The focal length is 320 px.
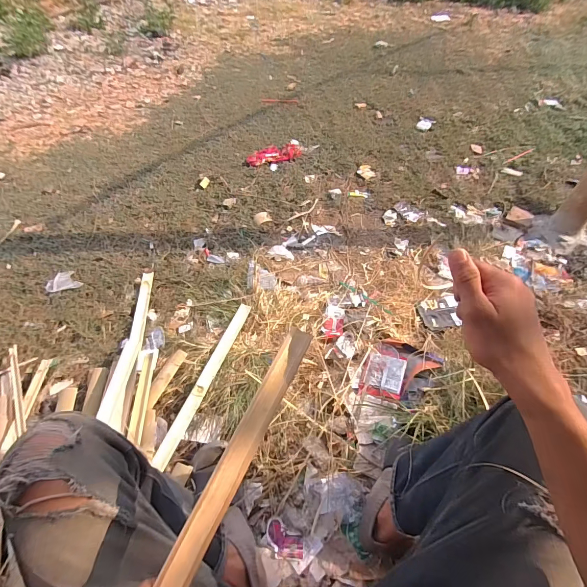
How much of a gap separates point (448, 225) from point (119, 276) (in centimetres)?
127.9

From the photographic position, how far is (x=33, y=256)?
1182mm

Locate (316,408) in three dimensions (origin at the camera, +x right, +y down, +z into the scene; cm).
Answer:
(6.3, 31.0, 87.1)

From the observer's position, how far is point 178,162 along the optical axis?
1558 millimetres

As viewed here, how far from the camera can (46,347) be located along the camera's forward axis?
0.969 meters

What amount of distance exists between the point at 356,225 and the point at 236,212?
50.4cm

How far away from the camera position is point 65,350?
0.956 metres

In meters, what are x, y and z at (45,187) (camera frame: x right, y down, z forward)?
(-1.119, -0.481, 1.456)

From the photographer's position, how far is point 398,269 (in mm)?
1193

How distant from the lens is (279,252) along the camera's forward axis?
1.227 meters

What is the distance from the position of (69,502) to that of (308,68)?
2630 mm

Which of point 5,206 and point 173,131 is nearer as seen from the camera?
point 5,206

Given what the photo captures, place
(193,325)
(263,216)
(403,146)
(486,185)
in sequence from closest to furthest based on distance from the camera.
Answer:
(193,325) < (263,216) < (486,185) < (403,146)

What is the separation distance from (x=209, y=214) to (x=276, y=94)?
3.730ft

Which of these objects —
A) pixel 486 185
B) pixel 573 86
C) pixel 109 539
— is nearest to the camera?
pixel 109 539

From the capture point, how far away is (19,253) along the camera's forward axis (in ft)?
3.882

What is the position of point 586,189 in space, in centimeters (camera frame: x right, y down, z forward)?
(103.4, -36.7, 113.8)

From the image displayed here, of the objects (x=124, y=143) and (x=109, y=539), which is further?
(x=124, y=143)

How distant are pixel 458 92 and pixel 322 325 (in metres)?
1.934

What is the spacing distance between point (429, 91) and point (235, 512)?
2.401 metres

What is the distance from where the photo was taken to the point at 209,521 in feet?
1.045

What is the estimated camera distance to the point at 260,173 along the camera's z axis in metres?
1.483

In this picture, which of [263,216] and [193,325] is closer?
[193,325]
